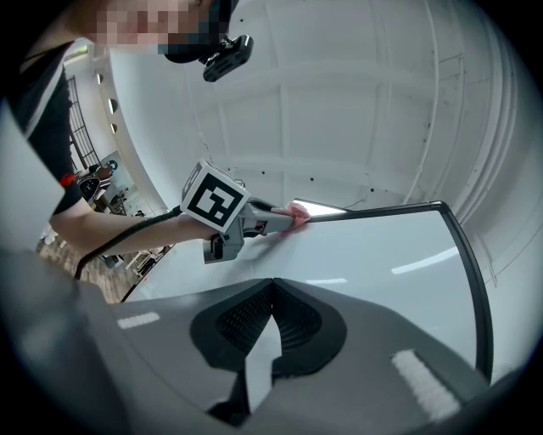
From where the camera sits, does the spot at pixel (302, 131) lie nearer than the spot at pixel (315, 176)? Yes.
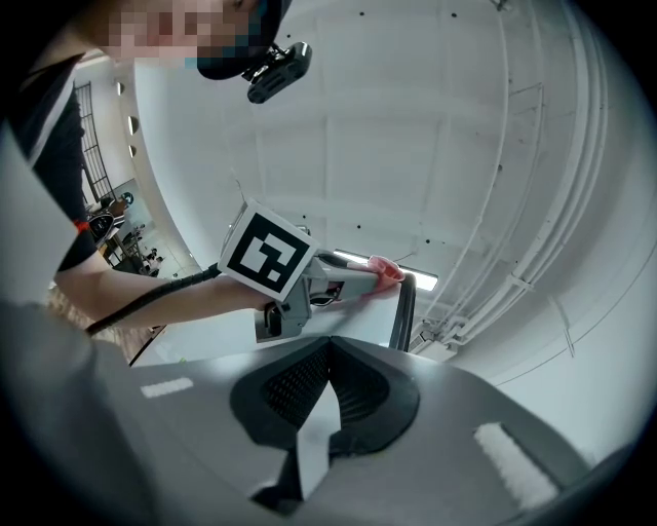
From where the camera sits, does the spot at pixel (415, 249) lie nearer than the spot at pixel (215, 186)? Yes.
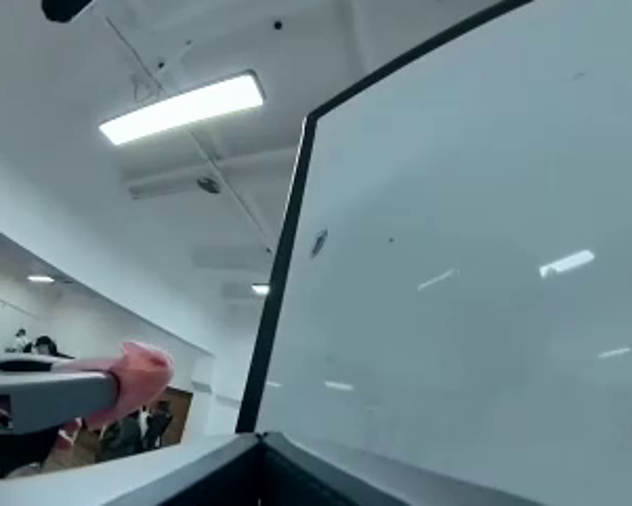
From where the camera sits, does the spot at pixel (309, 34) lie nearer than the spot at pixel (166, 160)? Yes.
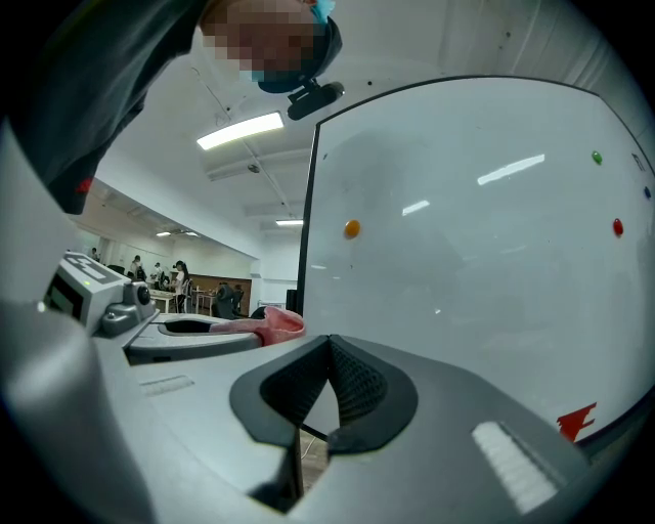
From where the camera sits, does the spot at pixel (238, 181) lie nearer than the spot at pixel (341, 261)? No.
